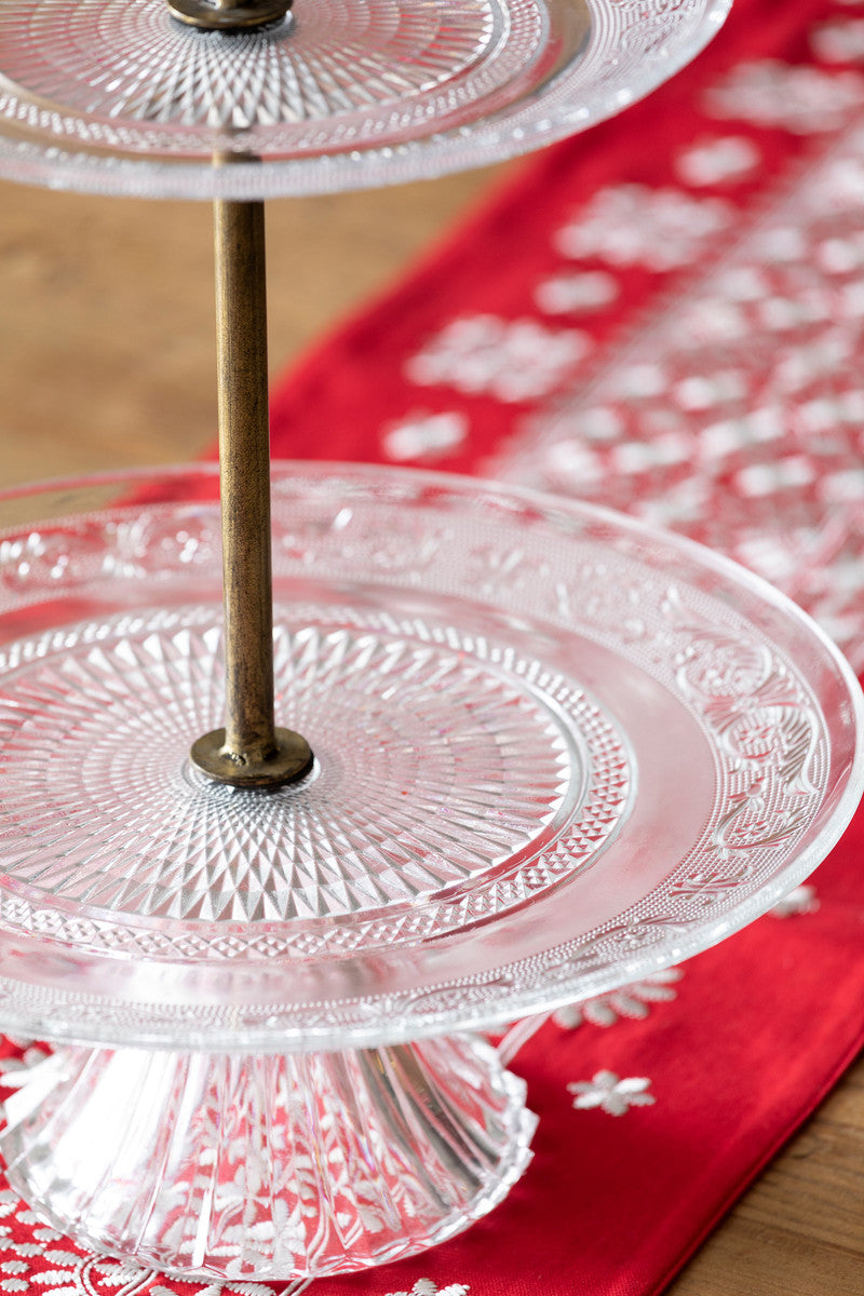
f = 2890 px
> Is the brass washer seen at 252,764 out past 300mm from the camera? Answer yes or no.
yes
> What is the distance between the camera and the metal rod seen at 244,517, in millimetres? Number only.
666
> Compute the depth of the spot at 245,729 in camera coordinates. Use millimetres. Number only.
687
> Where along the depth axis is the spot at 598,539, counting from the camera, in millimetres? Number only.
769
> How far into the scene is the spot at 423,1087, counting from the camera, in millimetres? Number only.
721
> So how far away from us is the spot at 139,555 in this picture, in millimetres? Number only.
775
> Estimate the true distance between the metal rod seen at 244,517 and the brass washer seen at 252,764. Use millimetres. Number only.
62
